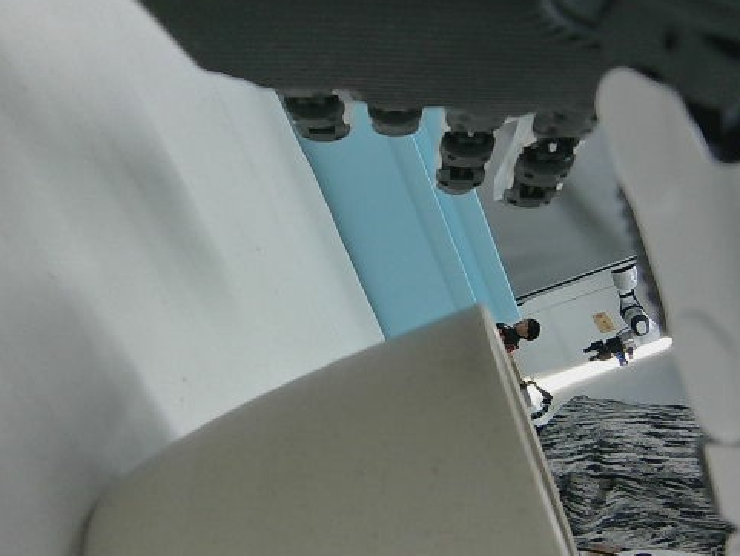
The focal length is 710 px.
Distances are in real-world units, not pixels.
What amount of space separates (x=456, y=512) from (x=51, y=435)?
102 mm

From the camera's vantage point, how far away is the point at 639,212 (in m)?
0.11

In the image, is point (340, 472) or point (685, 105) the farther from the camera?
point (340, 472)

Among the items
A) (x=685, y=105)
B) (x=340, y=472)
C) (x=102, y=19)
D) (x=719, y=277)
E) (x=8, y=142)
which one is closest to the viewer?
(x=685, y=105)

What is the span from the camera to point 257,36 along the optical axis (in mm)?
101

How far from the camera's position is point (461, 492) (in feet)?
0.45

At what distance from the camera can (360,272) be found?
62.0 cm

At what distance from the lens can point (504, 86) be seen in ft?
0.35

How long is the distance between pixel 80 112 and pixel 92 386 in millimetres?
101

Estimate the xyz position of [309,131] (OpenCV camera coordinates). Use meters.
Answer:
(-0.015, -0.038, 0.183)

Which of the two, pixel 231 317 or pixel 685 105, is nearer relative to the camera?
pixel 685 105

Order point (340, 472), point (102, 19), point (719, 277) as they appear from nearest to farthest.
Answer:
point (719, 277), point (340, 472), point (102, 19)

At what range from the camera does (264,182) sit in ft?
1.43

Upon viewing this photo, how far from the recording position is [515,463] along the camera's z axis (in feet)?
0.44

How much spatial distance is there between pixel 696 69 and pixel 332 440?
10.1 cm

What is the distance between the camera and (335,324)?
0.48 m

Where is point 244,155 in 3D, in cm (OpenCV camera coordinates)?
(-7.2, -7.1, 41.5)

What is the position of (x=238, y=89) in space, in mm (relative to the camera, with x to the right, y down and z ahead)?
(-83, -120, 456)

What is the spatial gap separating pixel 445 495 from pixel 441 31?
86 millimetres

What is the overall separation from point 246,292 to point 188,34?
242 mm

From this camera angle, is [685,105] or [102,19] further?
[102,19]

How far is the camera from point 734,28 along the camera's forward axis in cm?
8.0

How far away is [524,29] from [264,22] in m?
0.04
